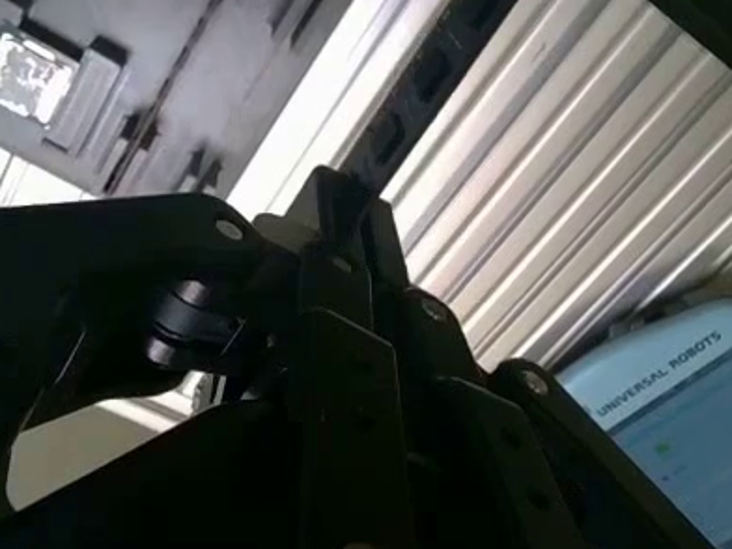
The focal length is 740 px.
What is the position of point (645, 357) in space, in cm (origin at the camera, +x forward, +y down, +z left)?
(41.7, 4.5, -15.2)

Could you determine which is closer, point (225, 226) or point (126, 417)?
point (225, 226)

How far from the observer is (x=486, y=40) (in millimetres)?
134

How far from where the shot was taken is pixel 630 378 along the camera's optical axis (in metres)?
0.42

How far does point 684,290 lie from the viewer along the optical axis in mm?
434

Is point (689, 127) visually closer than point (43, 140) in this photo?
No

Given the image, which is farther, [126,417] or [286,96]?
[126,417]

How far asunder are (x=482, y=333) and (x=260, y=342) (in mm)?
340

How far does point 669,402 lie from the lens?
0.44 m

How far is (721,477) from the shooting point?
0.47m

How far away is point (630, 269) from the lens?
42.5cm

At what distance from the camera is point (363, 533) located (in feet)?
0.22

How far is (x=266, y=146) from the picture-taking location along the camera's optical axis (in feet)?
1.21

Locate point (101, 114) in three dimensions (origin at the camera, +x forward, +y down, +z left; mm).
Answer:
(341, -76, 126)

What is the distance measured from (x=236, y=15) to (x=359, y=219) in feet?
0.72

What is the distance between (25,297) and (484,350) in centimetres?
38.7

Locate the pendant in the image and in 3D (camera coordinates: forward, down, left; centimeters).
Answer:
(729, 430), at (45.3, 9.2, -21.4)

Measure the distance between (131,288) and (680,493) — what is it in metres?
0.47
